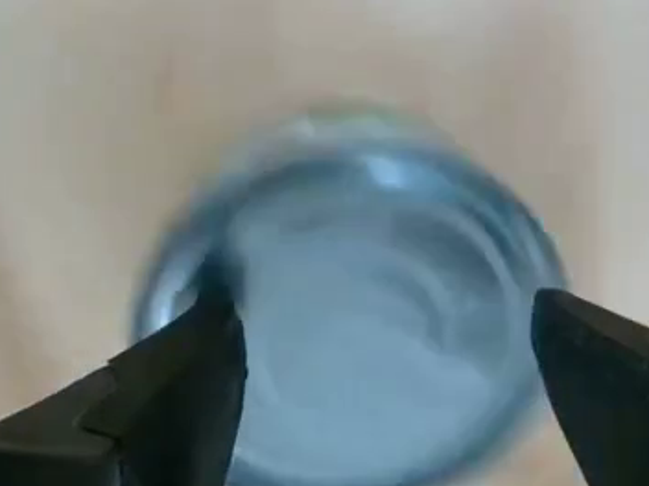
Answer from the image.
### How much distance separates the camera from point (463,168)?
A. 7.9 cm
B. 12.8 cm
B

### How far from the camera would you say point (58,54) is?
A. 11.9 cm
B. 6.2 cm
A

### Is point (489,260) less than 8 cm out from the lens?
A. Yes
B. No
B

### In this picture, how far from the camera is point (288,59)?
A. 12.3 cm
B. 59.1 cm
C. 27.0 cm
A

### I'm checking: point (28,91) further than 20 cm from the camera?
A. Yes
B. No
B

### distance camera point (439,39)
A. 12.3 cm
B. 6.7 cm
A

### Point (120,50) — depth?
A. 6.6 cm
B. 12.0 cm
B

